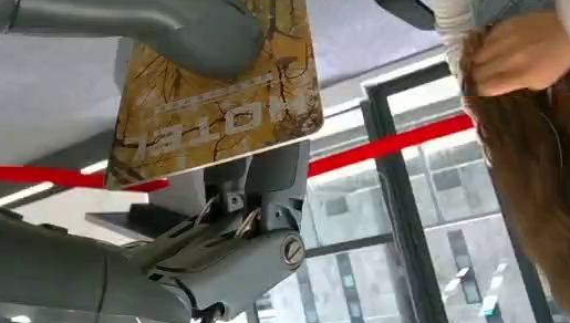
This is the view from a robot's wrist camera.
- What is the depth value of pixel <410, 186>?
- Roughly 9.7 ft
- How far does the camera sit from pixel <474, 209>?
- Roughly 9.3 ft
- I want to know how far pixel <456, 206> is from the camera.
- Roughly 9.5 ft
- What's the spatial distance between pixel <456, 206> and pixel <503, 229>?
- Roughly 0.9 ft
